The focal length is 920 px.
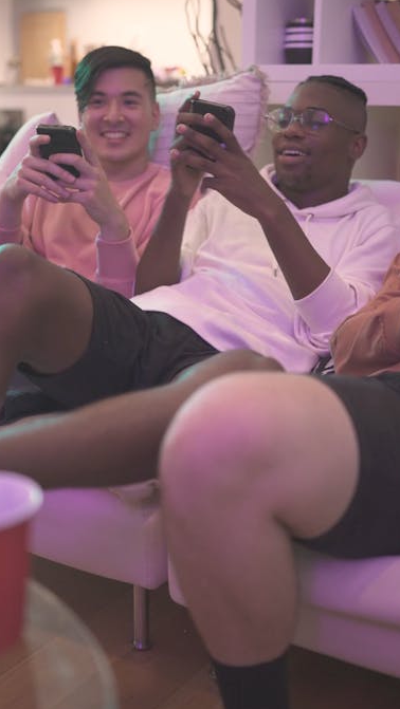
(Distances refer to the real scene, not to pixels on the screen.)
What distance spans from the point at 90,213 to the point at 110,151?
15.4 inches

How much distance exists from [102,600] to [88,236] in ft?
2.65

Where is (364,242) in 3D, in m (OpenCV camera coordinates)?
(0.33, -0.23, 1.87)

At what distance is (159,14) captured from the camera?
4947 mm

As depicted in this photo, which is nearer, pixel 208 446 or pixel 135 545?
pixel 208 446

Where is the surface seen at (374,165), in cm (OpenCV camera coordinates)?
(57, -62, 301)

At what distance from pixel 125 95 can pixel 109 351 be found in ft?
2.86

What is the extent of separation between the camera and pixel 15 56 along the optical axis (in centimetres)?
561

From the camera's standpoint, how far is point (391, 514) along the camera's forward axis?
1.13 m

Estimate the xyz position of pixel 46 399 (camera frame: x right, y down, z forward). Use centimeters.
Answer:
(-28, 8, 171)

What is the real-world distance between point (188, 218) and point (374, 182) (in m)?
0.48

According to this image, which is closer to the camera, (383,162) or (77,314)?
(77,314)

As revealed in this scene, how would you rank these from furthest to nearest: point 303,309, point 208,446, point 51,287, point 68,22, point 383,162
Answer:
point 68,22, point 383,162, point 303,309, point 51,287, point 208,446

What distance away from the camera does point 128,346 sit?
1.56 meters

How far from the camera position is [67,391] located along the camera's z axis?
157 cm

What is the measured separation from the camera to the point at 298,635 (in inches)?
52.8

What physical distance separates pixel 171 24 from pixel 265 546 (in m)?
4.37

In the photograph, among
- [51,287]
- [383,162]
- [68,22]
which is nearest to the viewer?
[51,287]

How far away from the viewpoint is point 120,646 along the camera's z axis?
160 cm

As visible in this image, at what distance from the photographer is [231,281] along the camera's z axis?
73.8 inches

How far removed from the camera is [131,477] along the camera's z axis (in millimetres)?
1131

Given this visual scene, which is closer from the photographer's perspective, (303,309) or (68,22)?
(303,309)

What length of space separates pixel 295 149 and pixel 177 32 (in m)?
3.21
